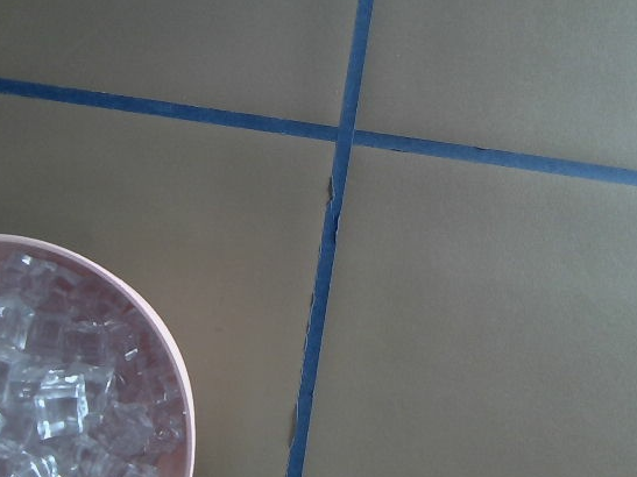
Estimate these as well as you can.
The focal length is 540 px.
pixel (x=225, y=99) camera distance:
358 mm
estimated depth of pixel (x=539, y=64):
364 mm
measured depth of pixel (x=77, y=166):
354 mm
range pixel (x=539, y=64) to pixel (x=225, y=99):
211 mm
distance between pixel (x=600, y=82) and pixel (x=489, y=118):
78 mm
